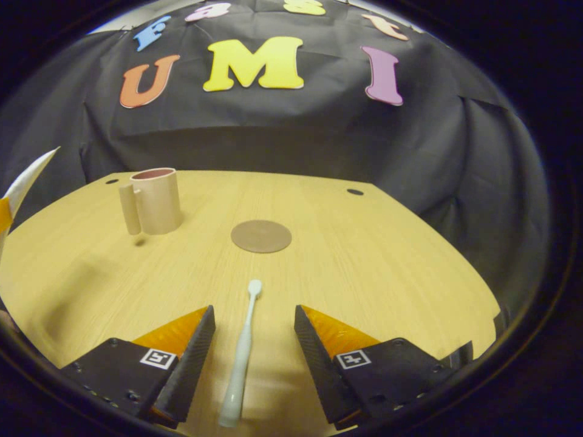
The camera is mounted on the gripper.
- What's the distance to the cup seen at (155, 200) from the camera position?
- 22 centimeters.
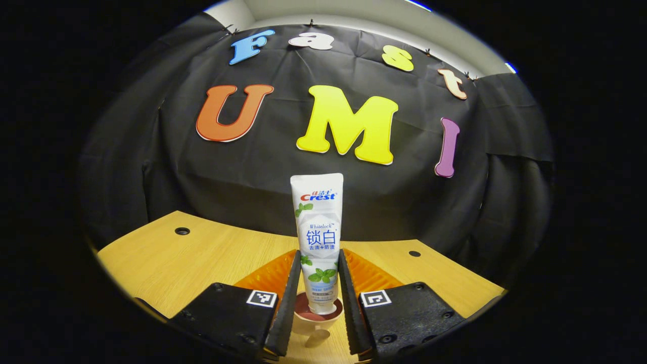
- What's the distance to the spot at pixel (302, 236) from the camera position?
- 12 centimeters.
